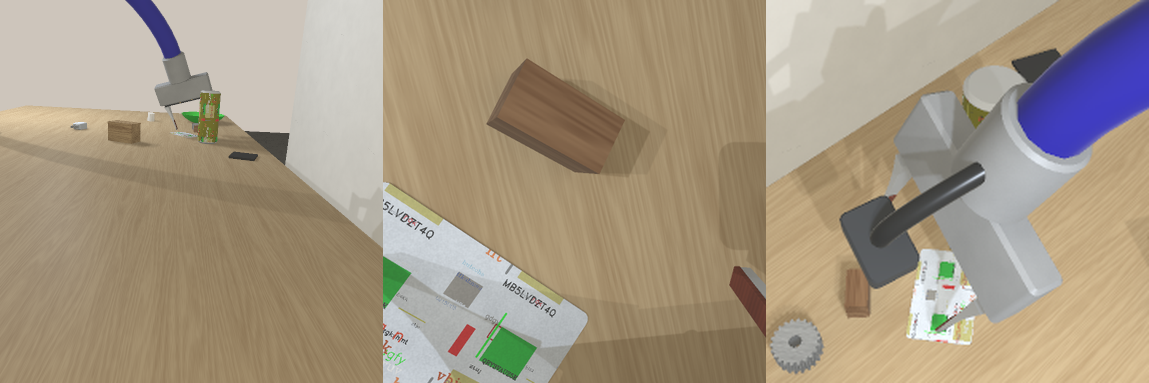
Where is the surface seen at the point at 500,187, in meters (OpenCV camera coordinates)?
(-0.025, -0.001, 0.126)

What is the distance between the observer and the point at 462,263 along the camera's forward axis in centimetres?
12.2

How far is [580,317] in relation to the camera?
0.14 metres

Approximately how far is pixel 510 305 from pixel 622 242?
4.7 cm

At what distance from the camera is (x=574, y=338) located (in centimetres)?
13.9

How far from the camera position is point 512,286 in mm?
129

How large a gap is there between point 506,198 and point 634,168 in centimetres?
4.9

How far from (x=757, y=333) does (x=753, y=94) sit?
10.3 cm

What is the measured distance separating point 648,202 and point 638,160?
1.6 centimetres

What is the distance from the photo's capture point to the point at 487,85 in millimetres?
122

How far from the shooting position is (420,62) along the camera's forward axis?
114 mm

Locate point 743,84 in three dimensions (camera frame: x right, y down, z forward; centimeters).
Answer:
(6.9, -4.4, 15.9)

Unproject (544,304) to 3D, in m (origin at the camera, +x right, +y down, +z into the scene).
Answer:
(-0.011, 0.040, 0.134)

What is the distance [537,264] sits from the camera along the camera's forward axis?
0.13 metres

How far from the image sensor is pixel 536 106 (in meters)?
0.11

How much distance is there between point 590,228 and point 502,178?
37 mm

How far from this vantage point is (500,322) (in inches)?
5.06

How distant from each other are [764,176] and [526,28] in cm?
11.6
